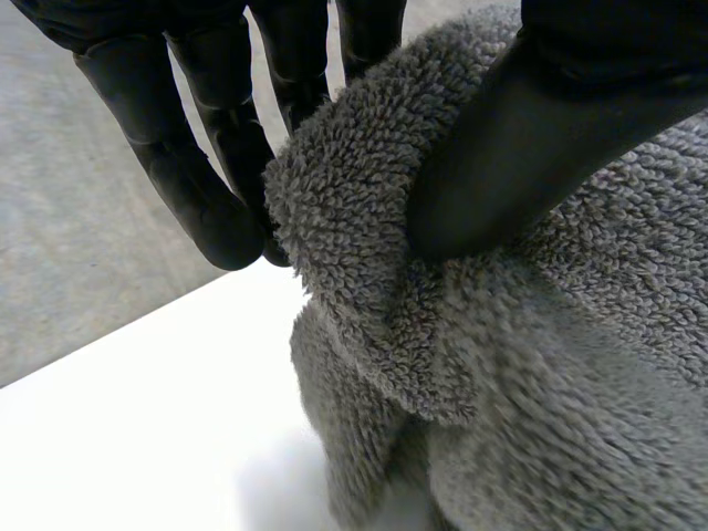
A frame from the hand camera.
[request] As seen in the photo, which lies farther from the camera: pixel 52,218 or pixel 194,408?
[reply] pixel 52,218
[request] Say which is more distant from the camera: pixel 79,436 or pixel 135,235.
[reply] pixel 135,235
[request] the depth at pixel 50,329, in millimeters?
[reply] 527
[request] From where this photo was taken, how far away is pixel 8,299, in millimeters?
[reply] 499
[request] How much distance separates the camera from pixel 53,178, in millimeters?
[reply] 498
